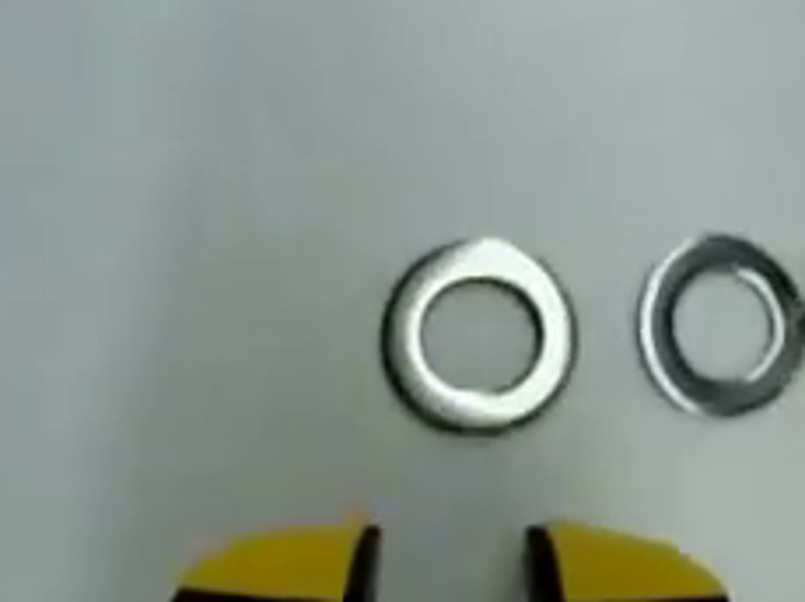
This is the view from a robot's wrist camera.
Side to side, the width of the small washer at (456,407) is about 1.4 inches.
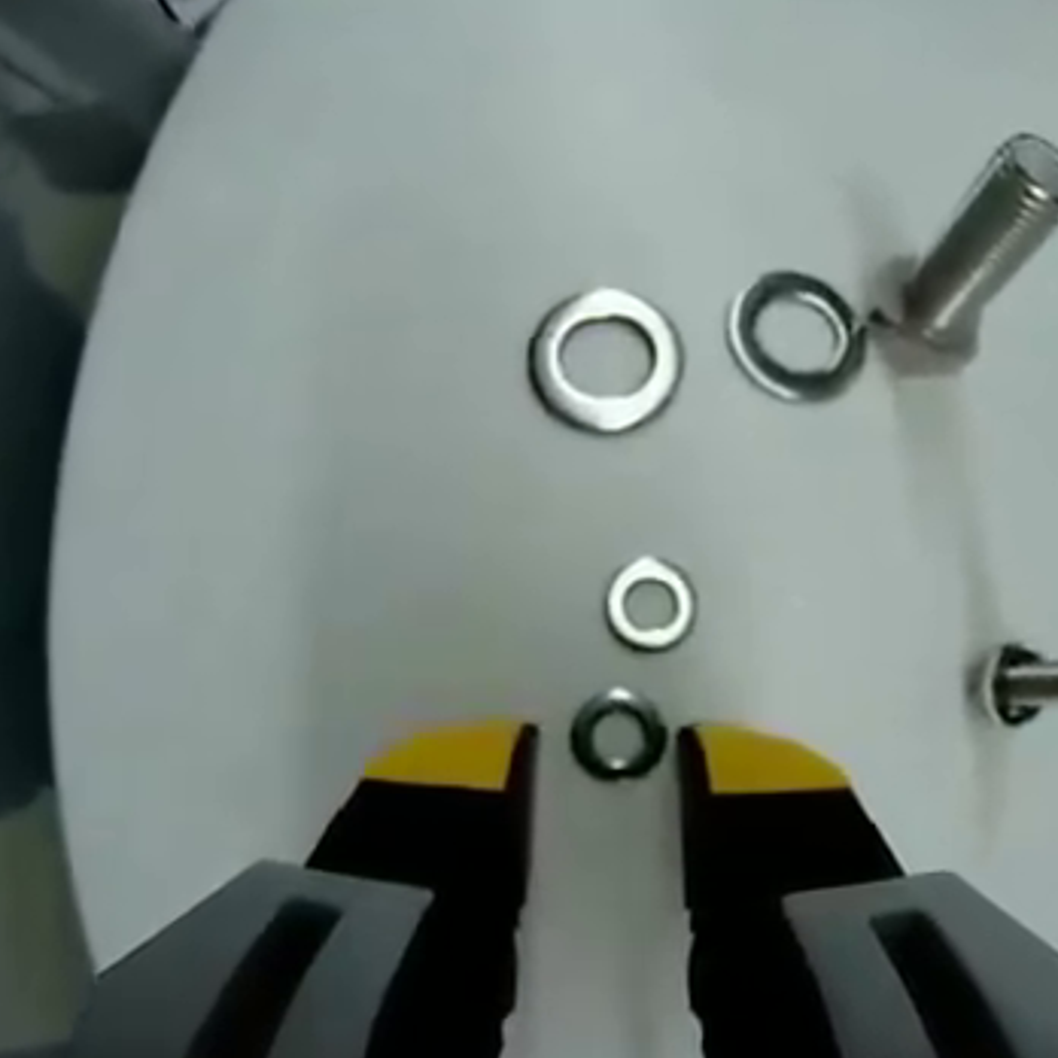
Side to side, the width of the silver washer at (597,411) is about 1.4 inches.
